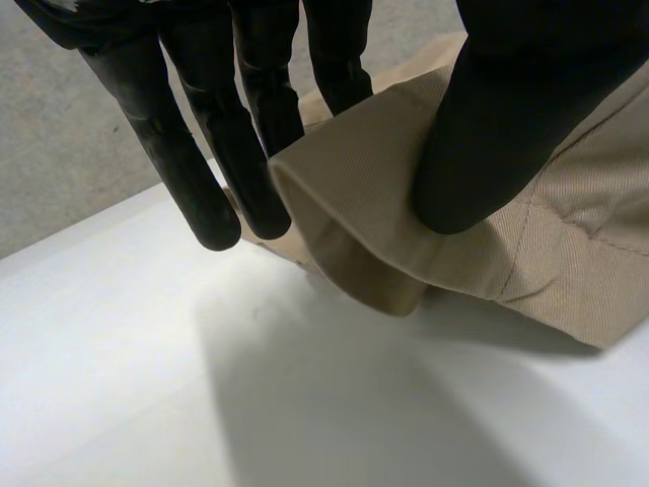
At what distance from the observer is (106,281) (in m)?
0.333

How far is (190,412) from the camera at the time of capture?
6.32 inches

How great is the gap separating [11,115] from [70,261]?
0.279 metres

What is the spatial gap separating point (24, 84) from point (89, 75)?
0.083 meters

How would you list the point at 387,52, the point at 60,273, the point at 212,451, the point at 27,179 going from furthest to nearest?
1. the point at 387,52
2. the point at 27,179
3. the point at 60,273
4. the point at 212,451

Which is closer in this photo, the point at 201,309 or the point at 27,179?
the point at 201,309

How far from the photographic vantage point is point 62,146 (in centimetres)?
58.6

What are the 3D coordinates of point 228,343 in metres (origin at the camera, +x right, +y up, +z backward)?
(-0.047, -0.047, -0.192)

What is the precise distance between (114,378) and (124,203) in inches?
19.00

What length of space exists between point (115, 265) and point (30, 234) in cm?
35.6

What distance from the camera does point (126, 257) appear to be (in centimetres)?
37.2

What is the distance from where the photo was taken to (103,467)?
0.498 feet

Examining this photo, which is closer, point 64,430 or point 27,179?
point 64,430

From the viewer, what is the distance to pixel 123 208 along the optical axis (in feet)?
1.903

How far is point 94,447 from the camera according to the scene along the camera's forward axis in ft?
0.535

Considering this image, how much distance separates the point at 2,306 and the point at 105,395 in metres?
0.289

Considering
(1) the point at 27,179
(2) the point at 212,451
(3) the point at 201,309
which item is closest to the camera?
(2) the point at 212,451

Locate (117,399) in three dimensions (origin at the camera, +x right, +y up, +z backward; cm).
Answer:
(-9.8, -7.2, -18.6)

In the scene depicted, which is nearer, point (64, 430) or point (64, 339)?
point (64, 430)

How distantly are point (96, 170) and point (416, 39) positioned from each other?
607 millimetres

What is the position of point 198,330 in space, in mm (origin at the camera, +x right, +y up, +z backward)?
(-68, -44, -211)

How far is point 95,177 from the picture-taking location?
615 millimetres

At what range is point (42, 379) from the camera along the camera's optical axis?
0.229m
